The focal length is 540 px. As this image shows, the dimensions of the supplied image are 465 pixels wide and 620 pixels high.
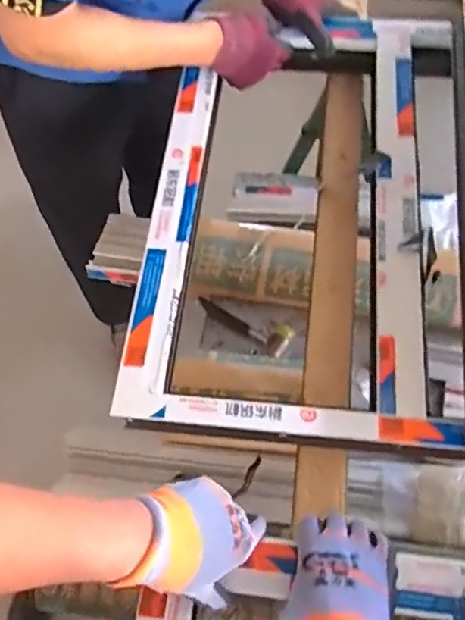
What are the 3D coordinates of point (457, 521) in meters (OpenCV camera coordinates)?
(0.294, 0.277, 0.708)

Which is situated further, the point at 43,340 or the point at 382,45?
the point at 43,340

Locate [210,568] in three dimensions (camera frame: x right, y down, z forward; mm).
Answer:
(-19, 218, 465)

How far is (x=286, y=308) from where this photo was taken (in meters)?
0.937

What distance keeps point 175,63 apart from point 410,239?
1.306 ft

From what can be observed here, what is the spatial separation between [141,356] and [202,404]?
9.0cm

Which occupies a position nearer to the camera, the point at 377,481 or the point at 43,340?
the point at 377,481

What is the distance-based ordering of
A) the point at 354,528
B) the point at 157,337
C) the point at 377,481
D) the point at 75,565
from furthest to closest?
1. the point at 377,481
2. the point at 157,337
3. the point at 354,528
4. the point at 75,565

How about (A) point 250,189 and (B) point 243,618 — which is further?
(A) point 250,189

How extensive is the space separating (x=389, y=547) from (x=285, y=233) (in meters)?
0.544

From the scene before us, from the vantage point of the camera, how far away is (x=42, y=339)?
189.2 cm

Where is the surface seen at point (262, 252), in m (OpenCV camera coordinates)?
(0.050, -0.095, 0.893)

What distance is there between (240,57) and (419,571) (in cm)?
69.6

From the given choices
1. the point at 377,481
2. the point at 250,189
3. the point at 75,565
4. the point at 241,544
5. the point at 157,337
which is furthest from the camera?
the point at 250,189

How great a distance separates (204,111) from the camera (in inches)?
30.35

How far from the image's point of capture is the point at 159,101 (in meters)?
0.993

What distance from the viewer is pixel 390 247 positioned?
25.95 inches

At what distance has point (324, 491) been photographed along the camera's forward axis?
1.985 feet

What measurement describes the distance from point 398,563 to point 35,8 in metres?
0.626

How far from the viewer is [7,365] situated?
75.48 inches

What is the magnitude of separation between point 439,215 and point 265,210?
0.310 metres

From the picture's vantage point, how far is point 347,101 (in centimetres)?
86.0

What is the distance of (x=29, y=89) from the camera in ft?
2.874
